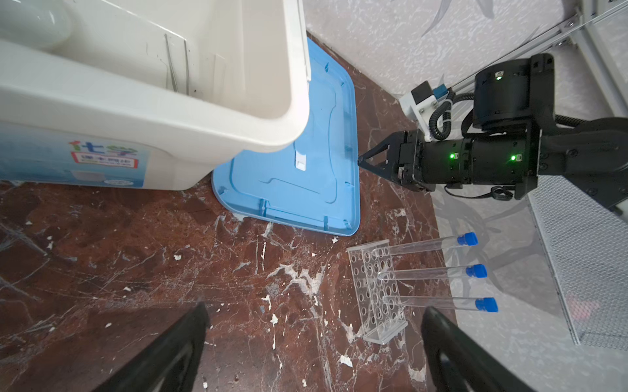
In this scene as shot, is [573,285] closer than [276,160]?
No

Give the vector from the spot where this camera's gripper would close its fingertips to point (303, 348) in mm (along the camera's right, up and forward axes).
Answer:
(-11, -129, 182)

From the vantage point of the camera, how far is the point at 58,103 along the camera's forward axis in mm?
64

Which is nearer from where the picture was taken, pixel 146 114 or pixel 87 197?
pixel 146 114

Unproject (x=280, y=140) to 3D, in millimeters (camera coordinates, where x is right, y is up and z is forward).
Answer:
(-16, 26, 111)

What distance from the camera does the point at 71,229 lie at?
0.176m

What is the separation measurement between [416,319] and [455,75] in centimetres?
63.1

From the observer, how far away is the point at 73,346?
0.163 meters

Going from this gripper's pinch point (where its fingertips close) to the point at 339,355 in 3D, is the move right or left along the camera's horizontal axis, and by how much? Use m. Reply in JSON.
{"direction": "right", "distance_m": 0.037}

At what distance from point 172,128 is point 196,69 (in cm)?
24.2

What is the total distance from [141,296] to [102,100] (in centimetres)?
18.7

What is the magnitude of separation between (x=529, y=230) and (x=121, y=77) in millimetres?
755

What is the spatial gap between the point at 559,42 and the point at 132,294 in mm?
904

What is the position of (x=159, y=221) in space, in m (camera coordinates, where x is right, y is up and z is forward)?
(-0.150, -0.024, 0.214)

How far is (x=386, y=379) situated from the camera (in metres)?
0.353

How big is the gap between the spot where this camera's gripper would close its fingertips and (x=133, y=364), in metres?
0.060

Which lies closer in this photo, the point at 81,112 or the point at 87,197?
the point at 81,112

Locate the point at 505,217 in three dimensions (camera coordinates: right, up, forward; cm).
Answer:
(49.9, -5.4, 56.8)

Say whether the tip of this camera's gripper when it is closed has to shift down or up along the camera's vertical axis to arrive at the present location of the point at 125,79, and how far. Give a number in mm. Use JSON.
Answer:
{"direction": "up", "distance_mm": 87}

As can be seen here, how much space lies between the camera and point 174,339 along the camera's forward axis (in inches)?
2.98

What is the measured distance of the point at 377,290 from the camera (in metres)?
0.376

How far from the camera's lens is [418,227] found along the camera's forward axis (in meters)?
0.545

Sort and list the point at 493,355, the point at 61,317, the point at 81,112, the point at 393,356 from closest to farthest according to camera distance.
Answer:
the point at 81,112
the point at 61,317
the point at 393,356
the point at 493,355

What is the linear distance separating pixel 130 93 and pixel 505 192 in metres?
0.349

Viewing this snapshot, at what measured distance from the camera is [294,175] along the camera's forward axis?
0.328 meters

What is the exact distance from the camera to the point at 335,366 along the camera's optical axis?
30.0cm

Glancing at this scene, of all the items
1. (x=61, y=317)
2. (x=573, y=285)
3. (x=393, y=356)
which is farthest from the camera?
(x=573, y=285)
